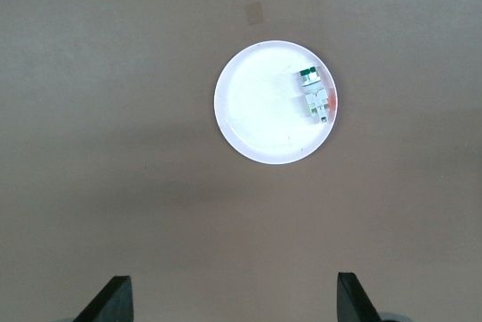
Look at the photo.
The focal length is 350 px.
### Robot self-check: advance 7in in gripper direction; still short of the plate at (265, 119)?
yes

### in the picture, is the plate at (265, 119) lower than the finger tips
no

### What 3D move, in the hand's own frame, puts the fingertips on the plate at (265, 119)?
0.020m to the right, 0.076m up, 0.386m forward

